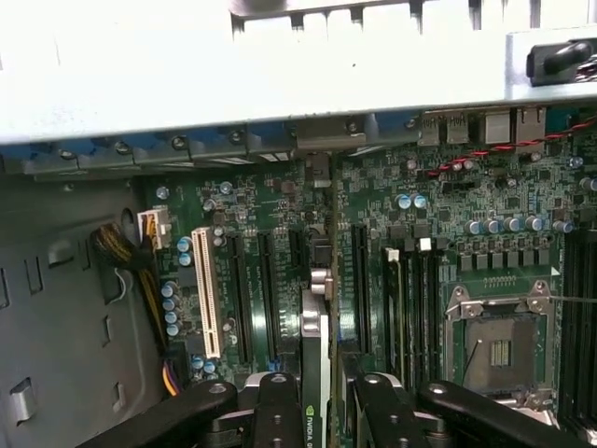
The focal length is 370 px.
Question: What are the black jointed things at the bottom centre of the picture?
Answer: They are the fingers of a gripper.

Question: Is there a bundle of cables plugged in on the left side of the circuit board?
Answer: Yes, a bundle of dark and yellow cables is plugged in there.

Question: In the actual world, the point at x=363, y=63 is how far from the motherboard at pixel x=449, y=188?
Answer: As the crow flies, the point at x=363, y=63 to the motherboard at pixel x=449, y=188 is 170 mm.

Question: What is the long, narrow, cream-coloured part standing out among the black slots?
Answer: It is a PCI expansion slot.

